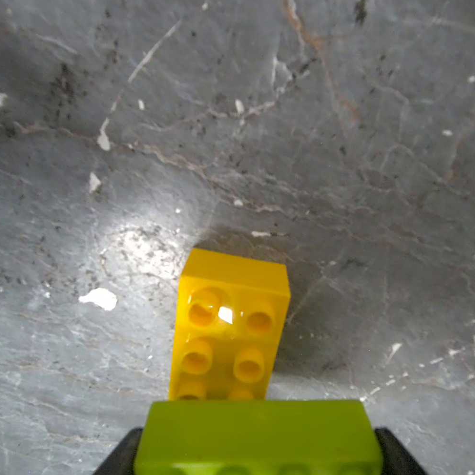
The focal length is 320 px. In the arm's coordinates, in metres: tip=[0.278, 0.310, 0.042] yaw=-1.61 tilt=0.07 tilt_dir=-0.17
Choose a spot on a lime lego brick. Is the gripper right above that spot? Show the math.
Lime lego brick: at (257, 469)
Going straight down, the gripper lands at: (266, 443)
Gap right in the image ≈ -0.002 m
Gap up in the image ≈ 0.003 m
Image right, in the arm's axes = (cos(yaw), sin(yaw)) = (cos(-1.61), sin(-1.61)) = (-0.039, -0.999)
Image up, in the arm's axes = (-sin(yaw), cos(yaw)) = (0.999, -0.039)
Move = gap right × image right + gap up × image up = -0.002 × (-0.039, -0.999) + 0.003 × (0.999, -0.039) = (0.003, 0.002) m
Target = tip + move = (0.278, 0.310) + (0.003, 0.002) = (0.281, 0.312) m
Length of the move = √(0.003² + 0.002²) = 0.004 m
Lined up (within 0.02 m)? 0.004 < 0.02, so yes
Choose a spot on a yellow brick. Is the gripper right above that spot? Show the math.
Yellow brick: at (233, 331)
Going straight down, the gripper lands at: (266, 443)
Gap right in the image ≈ -0.010 m
Gap up in the image ≈ 0.028 m
Image right, in the arm's axes = (cos(yaw), sin(yaw)) = (cos(-1.61), sin(-1.61)) = (-0.039, -0.999)
Image up, in the arm's axes = (-sin(yaw), cos(yaw)) = (0.999, -0.039)
Move = gap right × image right + gap up × image up = -0.010 × (-0.039, -0.999) + 0.028 × (0.999, -0.039) = (0.028, 0.009) m
Target = tip + move = (0.278, 0.310) + (0.028, 0.009) = (0.306, 0.319) m
Length of the move = √(0.028² + 0.009²) = 0.029 m
Lined up (within 0.02 m)? 0.029 ≥ 0.02, so no
